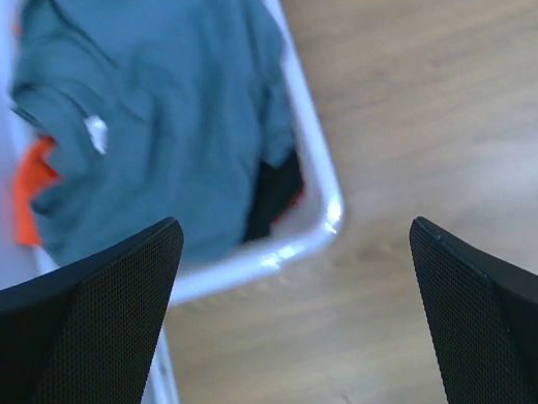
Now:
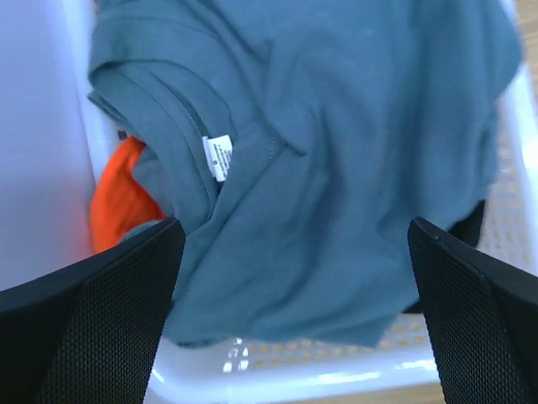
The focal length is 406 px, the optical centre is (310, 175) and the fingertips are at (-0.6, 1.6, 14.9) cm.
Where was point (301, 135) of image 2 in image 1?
[144, 109]
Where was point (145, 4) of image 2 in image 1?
[49, 44]
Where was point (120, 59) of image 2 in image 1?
[33, 81]
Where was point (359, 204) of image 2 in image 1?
[183, 148]
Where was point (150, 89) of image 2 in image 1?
[53, 99]
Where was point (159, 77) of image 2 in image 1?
[59, 89]
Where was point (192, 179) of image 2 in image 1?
[80, 152]
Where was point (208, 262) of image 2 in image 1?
[90, 207]
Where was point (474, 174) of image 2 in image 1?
[255, 119]
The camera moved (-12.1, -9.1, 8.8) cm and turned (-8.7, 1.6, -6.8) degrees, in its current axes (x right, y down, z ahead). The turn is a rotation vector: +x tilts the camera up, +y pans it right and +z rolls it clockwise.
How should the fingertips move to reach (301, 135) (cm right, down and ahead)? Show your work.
Same point in image 1: (144, 109)
Lens distortion: small
Without the rotation = (144, 109) rotated by (8.7, -1.6, 6.8) degrees = (137, 21)
Parallax in x = 137 - 301 = -164 px
Pixels from centre = 137 - 310 = -173 px
Depth = (focal length * move right - pixels from centre * move ahead) / parallax = (406 * (-12.1) - (-173) * 8.8) / (-164) = (-4912.6 - (-1522.4)) / (-164) = -3390.2 / (-164) = 20.7 cm
Right of the camera = (x - centre x) * depth / focal length = (301 - 310) * 20.7 / 406 = -0.5 cm
Down from the camera = (y - centre y) * depth / focal length = (135 - 175) * 20.7 / 406 = -2.0 cm
Offset = (right, down, depth) - fingertips = (-0.5, -2.0, 20.7) - (-0.6, 1.6, 14.9) = (0.1, -3.6, 5.8) cm
If I closed now, would that point be between the fingertips? no
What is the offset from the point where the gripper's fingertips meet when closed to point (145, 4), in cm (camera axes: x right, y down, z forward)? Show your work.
Same point in image 1: (49, 44)
Lens distortion: small
Without the rotation = (49, 44) rotated by (8.7, -1.6, 6.8) degrees = (36, -66)
Parallax in x = 36 - 145 = -109 px
Pixels from centre = 36 - 310 = -274 px
Depth = (focal length * move right - pixels from centre * move ahead) / parallax = (406 * (-12.1) - (-274) * 8.8) / (-109) = (-4912.6 - (-2411.2)) / (-109) = -2501.4 / (-109) = 22.9 cm
Right of the camera = (x - centre x) * depth / focal length = (145 - 310) * 22.9 / 406 = -9.3 cm
Down from the camera = (y - centre y) * depth / focal length = (4 - 175) * 22.9 / 406 = -9.6 cm
Offset = (right, down, depth) - fingertips = (-9.3, -9.6, 22.9) - (-0.6, 1.6, 14.9) = (-8.7, -11.2, 8.0) cm
If I closed now, would that point be between the fingertips? no
